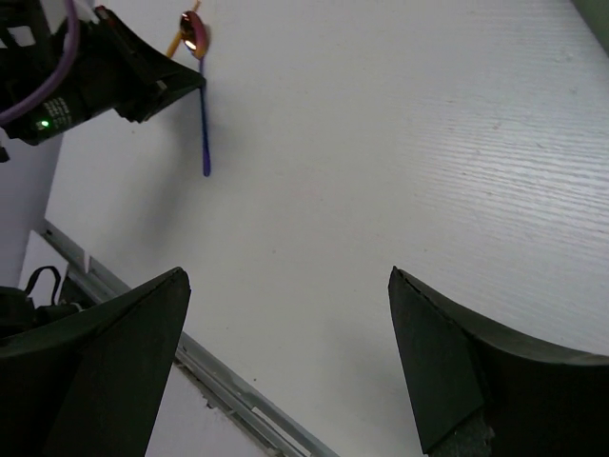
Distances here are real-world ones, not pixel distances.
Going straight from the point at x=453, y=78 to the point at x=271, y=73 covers 19.3 cm.
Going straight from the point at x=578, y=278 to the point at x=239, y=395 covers 31.3 cm.
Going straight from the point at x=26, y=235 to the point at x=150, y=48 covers 56.2 cm.
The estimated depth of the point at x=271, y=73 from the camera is 39.5 cm.
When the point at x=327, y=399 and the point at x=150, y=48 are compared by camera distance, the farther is the point at x=150, y=48.
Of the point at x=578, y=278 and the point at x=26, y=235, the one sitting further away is the point at x=26, y=235.
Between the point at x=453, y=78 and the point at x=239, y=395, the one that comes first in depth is the point at x=453, y=78.
